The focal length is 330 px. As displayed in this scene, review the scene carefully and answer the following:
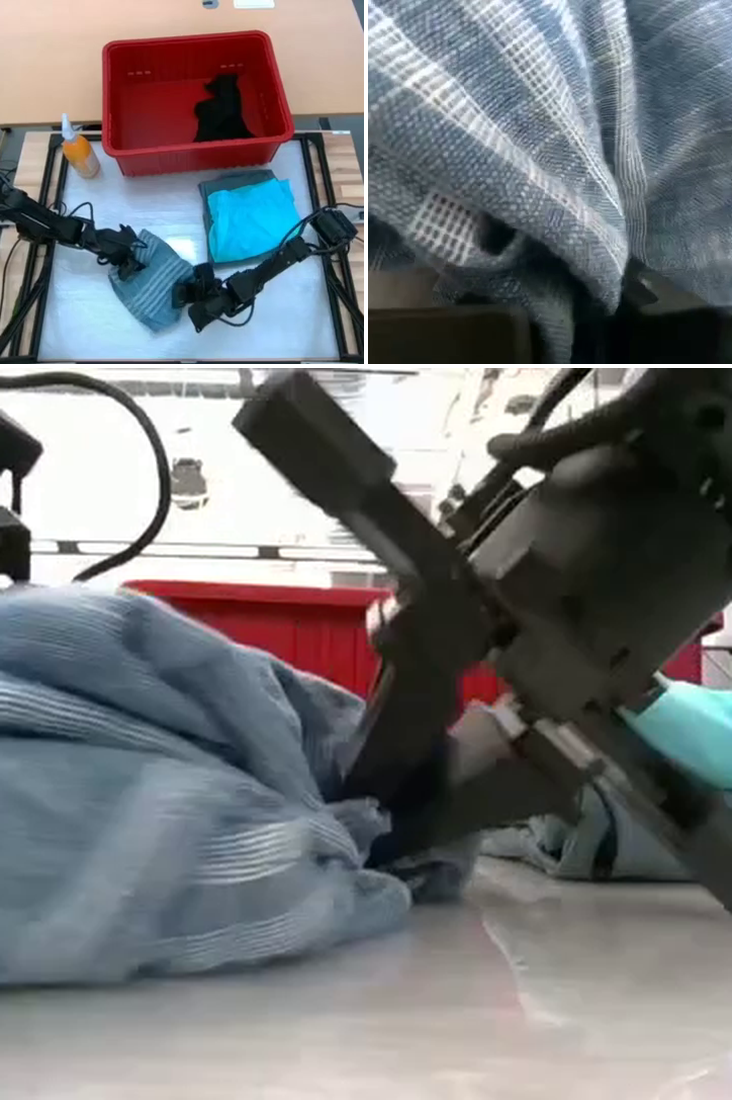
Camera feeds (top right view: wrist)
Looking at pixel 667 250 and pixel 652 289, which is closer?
pixel 652 289

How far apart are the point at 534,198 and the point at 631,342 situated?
3.3 centimetres

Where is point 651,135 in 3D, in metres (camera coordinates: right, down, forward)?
(0.031, -0.015, 0.104)

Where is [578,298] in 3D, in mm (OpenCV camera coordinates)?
(6, 25, 71)

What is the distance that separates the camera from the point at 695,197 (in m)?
0.107

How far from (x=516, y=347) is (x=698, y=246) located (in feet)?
0.282

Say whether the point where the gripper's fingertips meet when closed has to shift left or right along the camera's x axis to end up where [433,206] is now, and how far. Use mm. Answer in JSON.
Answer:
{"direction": "left", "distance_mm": 25}

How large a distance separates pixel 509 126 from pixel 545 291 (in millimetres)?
33

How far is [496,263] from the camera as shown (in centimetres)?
6.1

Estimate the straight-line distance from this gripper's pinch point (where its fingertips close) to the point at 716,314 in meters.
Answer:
0.073

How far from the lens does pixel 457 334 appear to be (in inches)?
1.37

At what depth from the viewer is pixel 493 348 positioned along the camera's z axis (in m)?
0.036

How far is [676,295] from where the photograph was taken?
0.063 m

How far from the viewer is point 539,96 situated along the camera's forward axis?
6.4 centimetres

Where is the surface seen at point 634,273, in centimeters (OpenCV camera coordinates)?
(1.8, 2.0, 7.2)

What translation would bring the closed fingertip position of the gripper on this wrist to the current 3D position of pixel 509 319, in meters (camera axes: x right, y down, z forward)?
(-0.008, -0.005, -0.074)

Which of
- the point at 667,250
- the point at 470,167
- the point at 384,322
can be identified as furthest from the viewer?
the point at 667,250

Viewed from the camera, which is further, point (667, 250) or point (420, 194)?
point (667, 250)

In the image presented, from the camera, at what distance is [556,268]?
6.8 centimetres

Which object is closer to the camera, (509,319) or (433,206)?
(509,319)

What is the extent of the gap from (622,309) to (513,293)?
0.87 inches

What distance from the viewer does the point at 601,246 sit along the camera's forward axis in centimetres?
6.6

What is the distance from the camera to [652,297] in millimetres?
61

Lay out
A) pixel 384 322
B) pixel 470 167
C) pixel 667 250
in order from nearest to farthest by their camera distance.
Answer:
1. pixel 384 322
2. pixel 470 167
3. pixel 667 250

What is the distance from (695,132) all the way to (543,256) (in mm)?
65

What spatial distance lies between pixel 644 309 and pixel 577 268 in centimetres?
1.4
